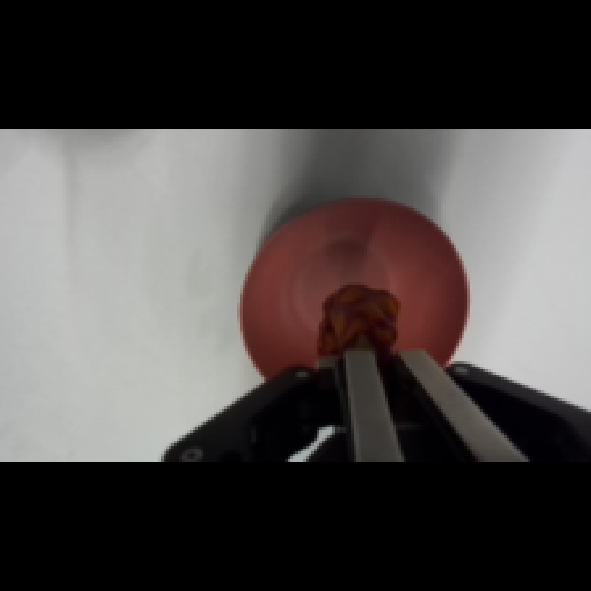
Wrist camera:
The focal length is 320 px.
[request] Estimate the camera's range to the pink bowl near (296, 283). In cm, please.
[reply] 29.1 cm
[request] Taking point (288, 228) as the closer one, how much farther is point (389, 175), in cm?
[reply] 4.8 cm
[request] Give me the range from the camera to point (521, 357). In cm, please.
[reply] 32.9 cm
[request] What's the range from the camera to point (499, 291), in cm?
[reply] 30.7 cm
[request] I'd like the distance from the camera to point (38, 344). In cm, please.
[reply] 30.7 cm
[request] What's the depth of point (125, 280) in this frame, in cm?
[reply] 29.2 cm
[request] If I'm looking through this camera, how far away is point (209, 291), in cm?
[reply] 29.7 cm
